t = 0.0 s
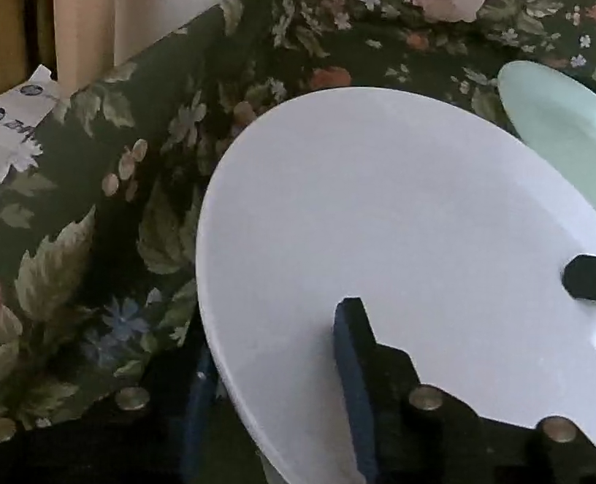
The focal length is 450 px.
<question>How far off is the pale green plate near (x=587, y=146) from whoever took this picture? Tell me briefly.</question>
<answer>Roughly 0.283 meters.</answer>
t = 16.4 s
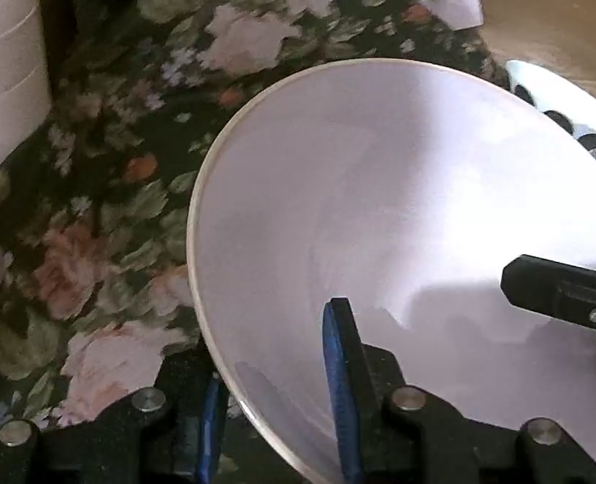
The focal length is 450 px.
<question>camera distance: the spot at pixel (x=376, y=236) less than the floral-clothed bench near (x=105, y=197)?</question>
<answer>Yes</answer>
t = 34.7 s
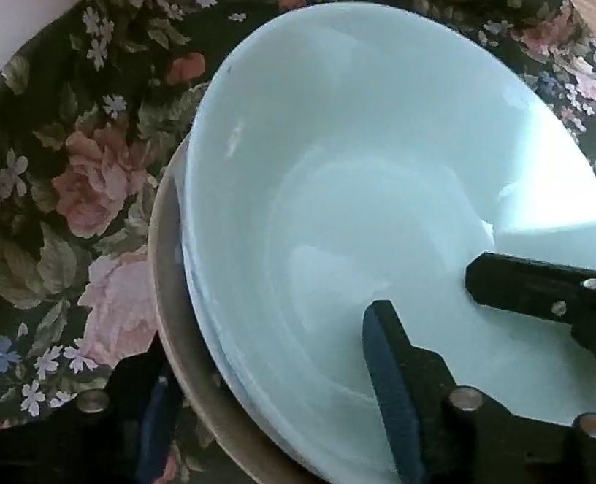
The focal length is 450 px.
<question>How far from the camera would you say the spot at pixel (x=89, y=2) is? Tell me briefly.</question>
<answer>It's about 0.144 meters away.</answer>
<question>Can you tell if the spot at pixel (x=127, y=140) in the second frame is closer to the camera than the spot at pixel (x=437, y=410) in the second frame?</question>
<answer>No</answer>
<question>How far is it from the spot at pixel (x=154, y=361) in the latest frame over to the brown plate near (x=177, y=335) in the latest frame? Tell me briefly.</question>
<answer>Straight line: 0.009 meters.</answer>
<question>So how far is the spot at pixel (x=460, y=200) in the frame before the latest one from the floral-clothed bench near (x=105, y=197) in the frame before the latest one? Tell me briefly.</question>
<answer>It's about 0.186 meters.</answer>
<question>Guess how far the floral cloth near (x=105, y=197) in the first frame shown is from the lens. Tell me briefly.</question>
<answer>Roughly 0.108 meters from the viewpoint.</answer>
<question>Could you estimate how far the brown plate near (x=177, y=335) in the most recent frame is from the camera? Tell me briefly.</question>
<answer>Around 0.091 meters.</answer>
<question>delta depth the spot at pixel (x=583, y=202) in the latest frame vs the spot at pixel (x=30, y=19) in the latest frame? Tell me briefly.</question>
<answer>0.020 meters farther.</answer>
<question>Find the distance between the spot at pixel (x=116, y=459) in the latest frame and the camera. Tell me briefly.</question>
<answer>Roughly 0.068 meters from the viewpoint.</answer>
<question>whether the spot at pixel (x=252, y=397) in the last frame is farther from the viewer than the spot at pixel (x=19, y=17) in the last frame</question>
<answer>No</answer>
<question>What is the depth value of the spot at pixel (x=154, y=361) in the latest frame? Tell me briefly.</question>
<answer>Its depth is about 0.093 meters.</answer>
